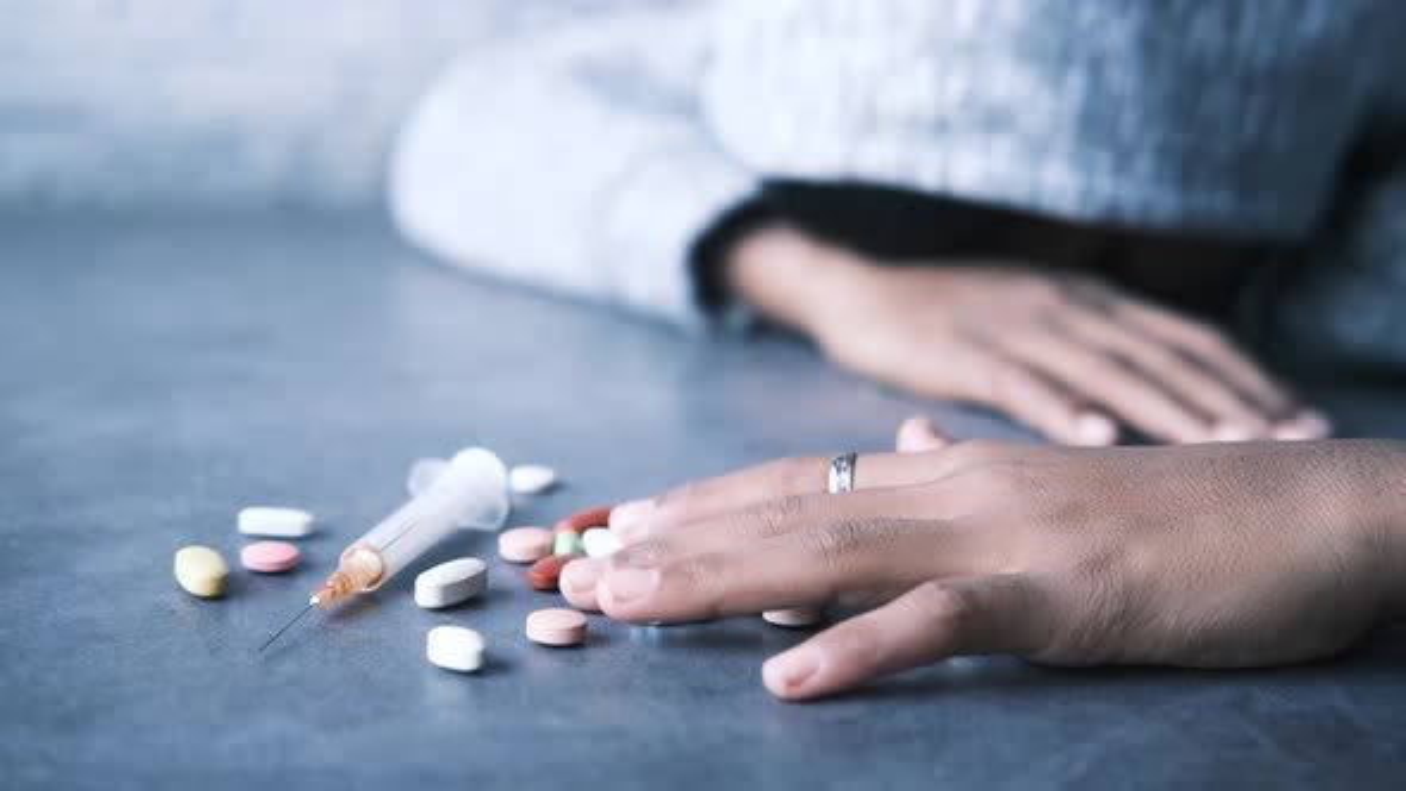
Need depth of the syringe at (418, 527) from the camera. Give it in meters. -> Approx. 0.566 meters.
